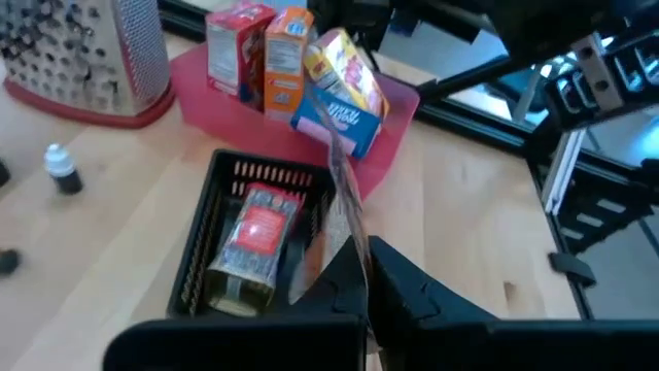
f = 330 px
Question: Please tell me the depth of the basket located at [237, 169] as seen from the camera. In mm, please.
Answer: The basket located at [237, 169] sits about 305 millimeters away.

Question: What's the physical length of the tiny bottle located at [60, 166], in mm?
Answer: Looks like 46 millimeters.

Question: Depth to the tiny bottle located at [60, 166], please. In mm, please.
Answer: Roughly 265 millimeters from the viewpoint.

